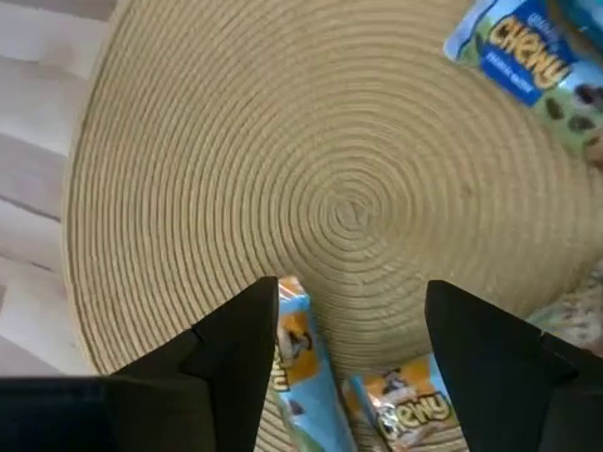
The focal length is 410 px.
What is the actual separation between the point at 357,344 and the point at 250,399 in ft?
0.421

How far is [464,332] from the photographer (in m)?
0.081

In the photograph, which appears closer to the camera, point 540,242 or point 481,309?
point 481,309

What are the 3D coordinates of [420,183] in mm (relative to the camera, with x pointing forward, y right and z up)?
(191, 57, 20)

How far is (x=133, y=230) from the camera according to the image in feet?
0.827

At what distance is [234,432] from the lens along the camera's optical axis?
0.225ft

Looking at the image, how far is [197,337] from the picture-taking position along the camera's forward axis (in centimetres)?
7.2

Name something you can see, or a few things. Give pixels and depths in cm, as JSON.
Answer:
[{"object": "mat", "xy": [346, 200], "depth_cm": 20.5}]

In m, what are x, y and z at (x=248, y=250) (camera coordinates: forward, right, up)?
(0.223, -0.029, -0.013)

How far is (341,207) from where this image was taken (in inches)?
8.09

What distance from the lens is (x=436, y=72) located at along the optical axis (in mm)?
190

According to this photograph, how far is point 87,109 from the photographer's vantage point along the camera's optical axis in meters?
0.271

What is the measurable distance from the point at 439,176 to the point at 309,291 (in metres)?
0.086

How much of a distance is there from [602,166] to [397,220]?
0.280ft

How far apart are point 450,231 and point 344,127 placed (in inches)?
2.90

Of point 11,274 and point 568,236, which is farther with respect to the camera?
point 11,274

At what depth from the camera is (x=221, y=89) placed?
0.762ft

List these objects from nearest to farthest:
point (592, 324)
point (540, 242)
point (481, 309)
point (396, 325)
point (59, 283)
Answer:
point (481, 309) → point (592, 324) → point (540, 242) → point (396, 325) → point (59, 283)
